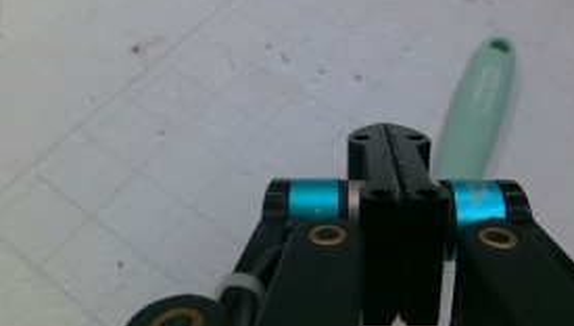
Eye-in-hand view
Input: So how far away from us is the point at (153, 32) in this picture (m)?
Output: Roughly 0.19m.
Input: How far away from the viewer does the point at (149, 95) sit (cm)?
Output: Close to 18cm.
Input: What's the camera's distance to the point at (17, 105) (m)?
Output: The camera is 0.18m from the point at (17, 105).
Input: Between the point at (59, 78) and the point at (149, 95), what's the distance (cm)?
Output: Looks like 4cm.
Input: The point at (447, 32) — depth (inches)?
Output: Maybe 7in.
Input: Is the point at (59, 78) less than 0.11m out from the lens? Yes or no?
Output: no
